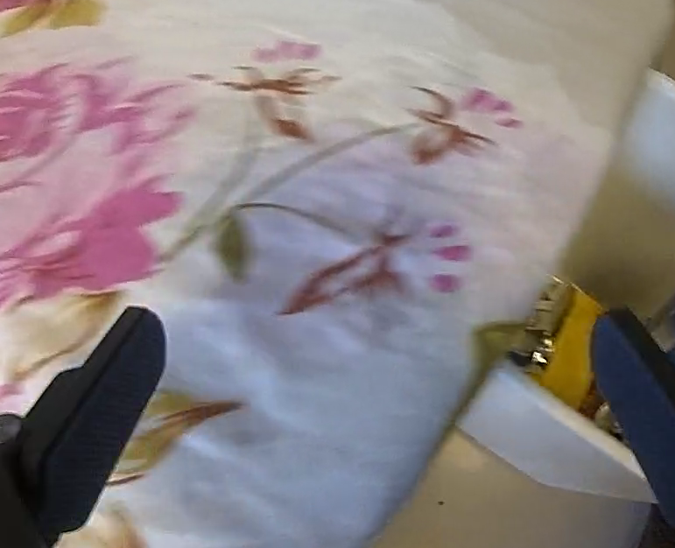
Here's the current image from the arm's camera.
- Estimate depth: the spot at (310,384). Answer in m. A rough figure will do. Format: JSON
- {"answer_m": 0.17}
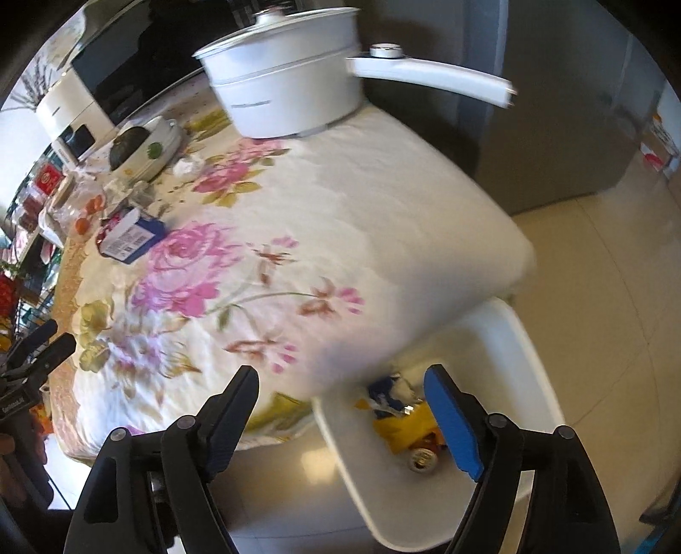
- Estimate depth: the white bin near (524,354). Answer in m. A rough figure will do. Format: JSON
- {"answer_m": 0.22}
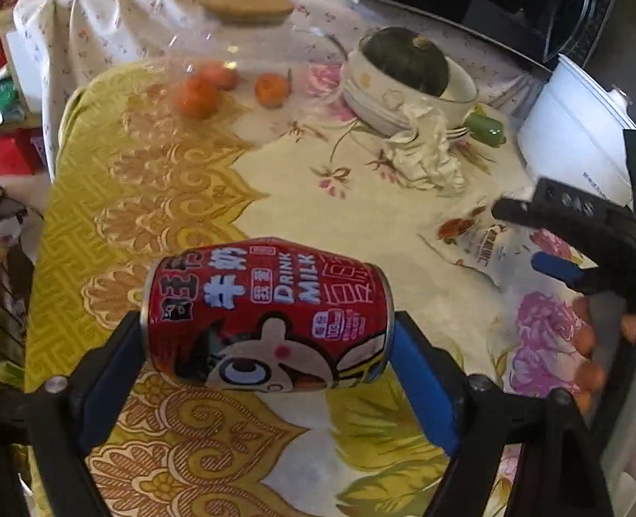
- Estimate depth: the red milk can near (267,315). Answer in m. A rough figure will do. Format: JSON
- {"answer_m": 0.10}
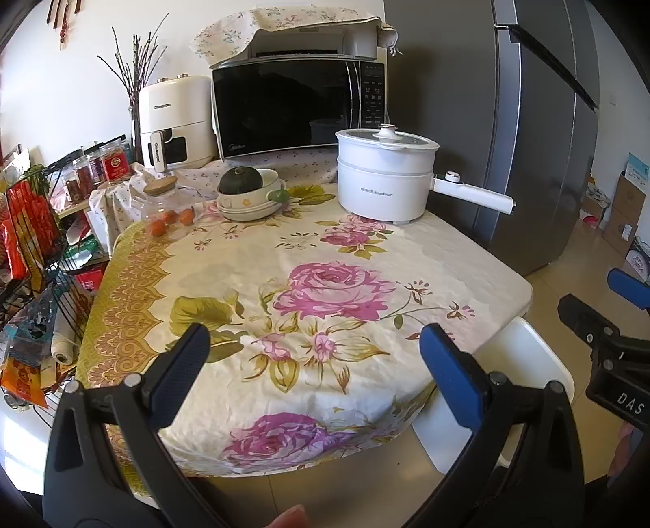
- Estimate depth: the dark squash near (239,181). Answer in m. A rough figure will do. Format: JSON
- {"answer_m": 0.51}
